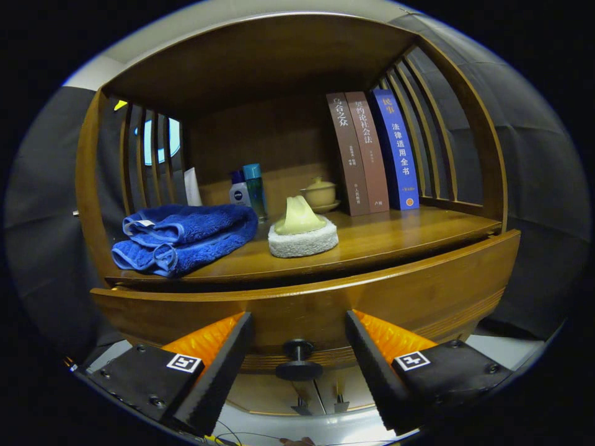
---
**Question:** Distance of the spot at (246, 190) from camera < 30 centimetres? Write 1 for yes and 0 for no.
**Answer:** 0

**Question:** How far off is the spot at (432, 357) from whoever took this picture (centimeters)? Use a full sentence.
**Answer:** Seen from the camera, the spot at (432, 357) lies at a depth of 5.1 centimetres.

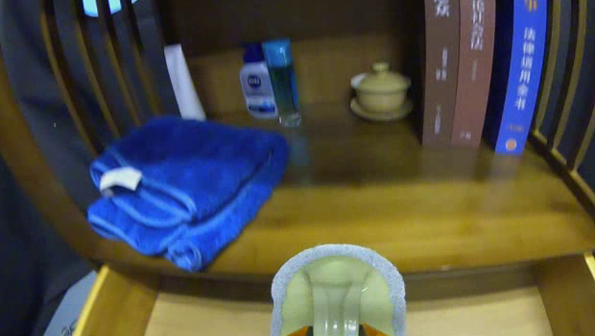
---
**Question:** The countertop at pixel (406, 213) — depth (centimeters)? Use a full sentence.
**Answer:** The scene depth at the countertop at pixel (406, 213) is 26.6 centimetres.

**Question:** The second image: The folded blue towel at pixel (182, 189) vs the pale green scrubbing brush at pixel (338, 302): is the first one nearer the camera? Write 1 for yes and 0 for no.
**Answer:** 0

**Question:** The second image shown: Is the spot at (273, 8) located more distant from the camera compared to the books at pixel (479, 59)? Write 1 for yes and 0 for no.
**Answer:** 1

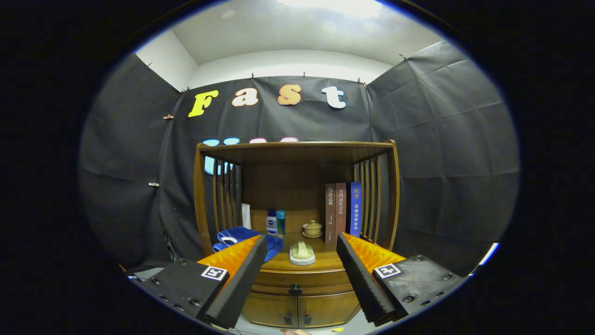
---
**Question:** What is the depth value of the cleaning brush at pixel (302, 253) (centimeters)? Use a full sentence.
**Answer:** In this image, the depth of the cleaning brush at pixel (302, 253) is roughly 37.2 centimetres.

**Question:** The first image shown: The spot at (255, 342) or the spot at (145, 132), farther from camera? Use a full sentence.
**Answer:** Measured from the camera, the farther of the spot at (255, 342) and the spot at (145, 132) is the spot at (145, 132).

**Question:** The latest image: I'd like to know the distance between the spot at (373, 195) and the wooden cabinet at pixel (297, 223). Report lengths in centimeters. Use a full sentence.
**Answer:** The 3D distance between the spot at (373, 195) and the wooden cabinet at pixel (297, 223) comes to 37.5 centimetres.

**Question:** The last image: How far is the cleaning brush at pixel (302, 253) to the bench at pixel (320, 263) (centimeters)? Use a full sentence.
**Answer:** The vector from the cleaning brush at pixel (302, 253) to the bench at pixel (320, 263) has a length of 6.7 centimetres.

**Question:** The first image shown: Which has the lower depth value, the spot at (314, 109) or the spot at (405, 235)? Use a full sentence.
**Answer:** Comparing the spot at (314, 109) and the spot at (405, 235), the smaller distance from the camera belongs to the spot at (405, 235).

